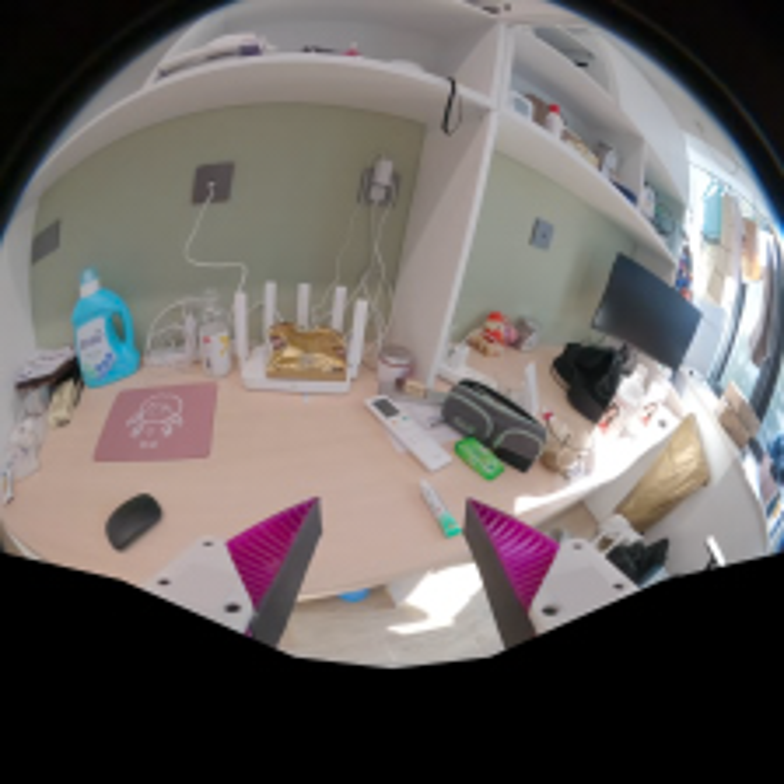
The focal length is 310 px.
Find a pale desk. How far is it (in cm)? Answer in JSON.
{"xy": [299, 474], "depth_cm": 43.3}
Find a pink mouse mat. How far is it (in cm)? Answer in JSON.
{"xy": [155, 421], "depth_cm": 43.5}
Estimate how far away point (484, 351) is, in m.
0.896
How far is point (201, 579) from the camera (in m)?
0.068
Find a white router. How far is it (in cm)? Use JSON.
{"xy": [299, 386], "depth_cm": 57.5}
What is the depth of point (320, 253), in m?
0.638
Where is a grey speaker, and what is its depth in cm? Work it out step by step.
Position in the image: (502, 421)
Endpoints: (481, 443), (508, 401)
Size in pixels = sqrt((508 - 481)**2 + (443 - 401)**2) = 50 px
True size ~ 8.6 cm
Distance = focal length * true size / size in pixels = 310 * 8.6 / 50 = 53.3 cm
